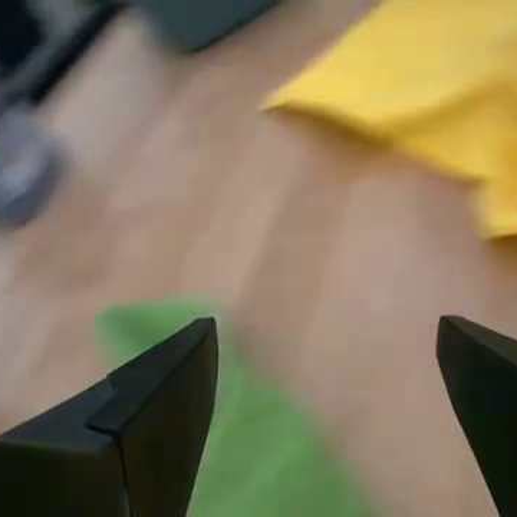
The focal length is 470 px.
Right now, the cloth at (273, 474) is 5.7 inches from the gripper tips.
Seen from the gripper's frame, the fingertips reach the yellow towel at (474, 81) by moving 4.9 inches to the right, 2.5 inches up and 9.9 inches forward.
